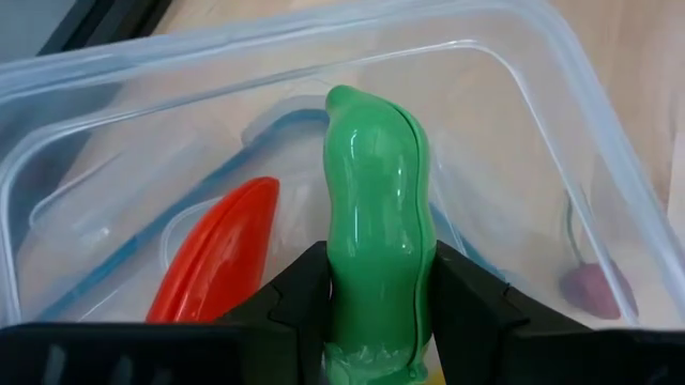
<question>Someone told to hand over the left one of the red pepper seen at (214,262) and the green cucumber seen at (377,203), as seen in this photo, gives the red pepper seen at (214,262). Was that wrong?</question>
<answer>no</answer>
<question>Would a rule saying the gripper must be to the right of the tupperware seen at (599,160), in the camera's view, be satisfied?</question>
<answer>no</answer>
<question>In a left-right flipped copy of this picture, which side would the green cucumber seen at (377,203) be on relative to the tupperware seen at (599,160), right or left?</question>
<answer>right</answer>
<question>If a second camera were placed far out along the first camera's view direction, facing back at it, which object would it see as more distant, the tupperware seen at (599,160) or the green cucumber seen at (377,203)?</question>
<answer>the green cucumber</answer>
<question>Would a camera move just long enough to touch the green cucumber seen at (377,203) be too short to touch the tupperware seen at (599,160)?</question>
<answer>yes</answer>
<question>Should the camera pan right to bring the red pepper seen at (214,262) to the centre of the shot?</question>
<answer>no</answer>
